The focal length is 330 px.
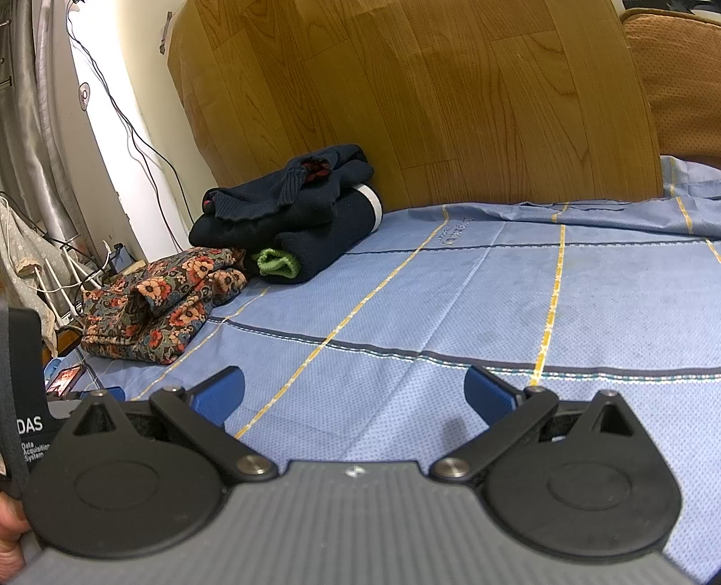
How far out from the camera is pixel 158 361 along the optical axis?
292mm

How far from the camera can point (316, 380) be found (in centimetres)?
20.0

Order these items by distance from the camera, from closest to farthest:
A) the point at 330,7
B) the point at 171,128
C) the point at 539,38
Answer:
1. the point at 539,38
2. the point at 330,7
3. the point at 171,128

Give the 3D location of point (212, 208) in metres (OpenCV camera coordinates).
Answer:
(-0.176, -0.104, 0.417)

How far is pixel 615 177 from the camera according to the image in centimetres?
28.3

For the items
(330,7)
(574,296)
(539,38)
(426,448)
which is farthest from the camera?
(330,7)

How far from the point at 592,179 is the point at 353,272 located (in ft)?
1.014

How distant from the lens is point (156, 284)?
0.297 meters

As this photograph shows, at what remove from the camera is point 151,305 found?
28.7 cm

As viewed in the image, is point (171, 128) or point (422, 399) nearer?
point (422, 399)

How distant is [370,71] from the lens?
371 millimetres

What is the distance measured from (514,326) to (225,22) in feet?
2.042

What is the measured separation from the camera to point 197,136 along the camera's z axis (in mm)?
581

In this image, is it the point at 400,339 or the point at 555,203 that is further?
the point at 555,203

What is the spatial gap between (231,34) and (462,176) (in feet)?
1.482

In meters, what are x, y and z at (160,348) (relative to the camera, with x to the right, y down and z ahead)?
(-0.178, 0.060, 0.289)

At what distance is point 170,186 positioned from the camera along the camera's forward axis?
0.722 meters

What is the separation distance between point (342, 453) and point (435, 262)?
199 millimetres

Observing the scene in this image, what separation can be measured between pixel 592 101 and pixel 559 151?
8.0 centimetres

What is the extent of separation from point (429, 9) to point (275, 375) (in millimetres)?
431

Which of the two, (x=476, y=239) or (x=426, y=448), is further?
(x=476, y=239)

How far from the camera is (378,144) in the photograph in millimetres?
429

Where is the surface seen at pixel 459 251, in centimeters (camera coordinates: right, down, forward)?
(10.8, -3.2, 29.8)
